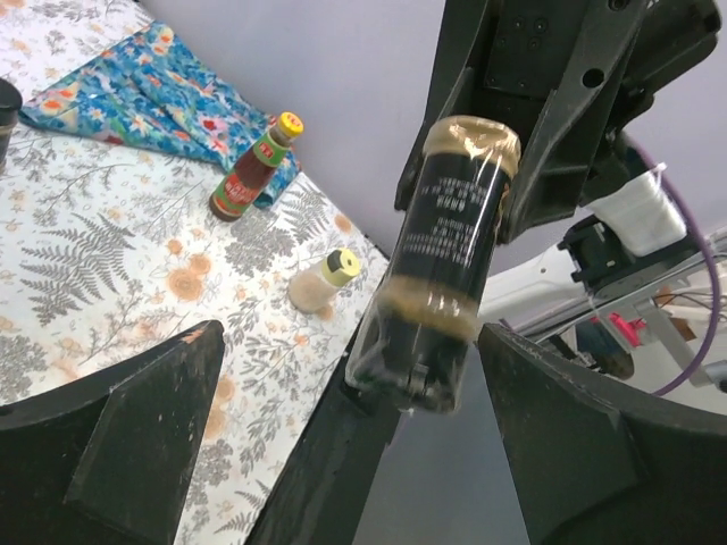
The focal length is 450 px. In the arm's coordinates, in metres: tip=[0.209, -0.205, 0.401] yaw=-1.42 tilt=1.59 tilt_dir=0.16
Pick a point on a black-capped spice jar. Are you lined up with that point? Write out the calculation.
Black-capped spice jar: pixel (420, 328)
Going straight down, the gripper lands at: (70, 525)
Gap right in the image ≈ 0.016 m
Gap up in the image ≈ -0.001 m
Image right, in the arm's axes = (cos(yaw), sin(yaw)) = (cos(-1.42), sin(-1.42)) = (0.150, -0.989)
Image up, in the arm's axes = (-sin(yaw), cos(yaw)) = (0.989, 0.150)
Move = gap right × image right + gap up × image up = 0.016 × (0.150, -0.989) + (-0.001) × (0.989, 0.150) = (0.001, -0.016) m
Target = tip + move = (0.209, -0.205) + (0.001, -0.016) = (0.210, -0.221) m
Distance to move = √(0.001² + (-0.016)²) = 0.016 m
Lined up (within 0.02 m)? 0.016 < 0.02, so yes
